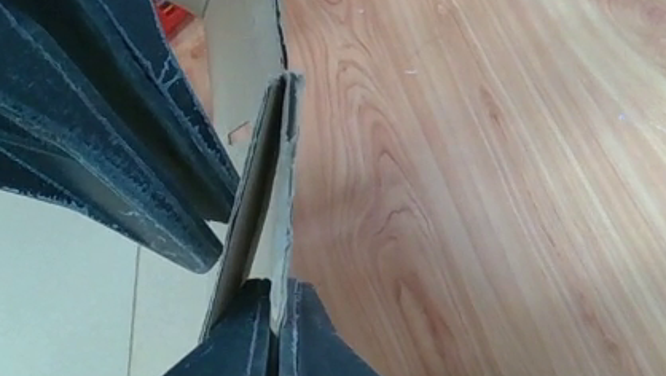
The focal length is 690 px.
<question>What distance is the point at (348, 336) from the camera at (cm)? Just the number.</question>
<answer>38.6</answer>
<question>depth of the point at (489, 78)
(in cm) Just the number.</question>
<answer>42.2</answer>
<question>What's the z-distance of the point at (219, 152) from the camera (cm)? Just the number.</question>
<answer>12.3</answer>
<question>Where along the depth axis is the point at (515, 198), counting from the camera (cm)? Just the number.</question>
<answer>38.7</answer>
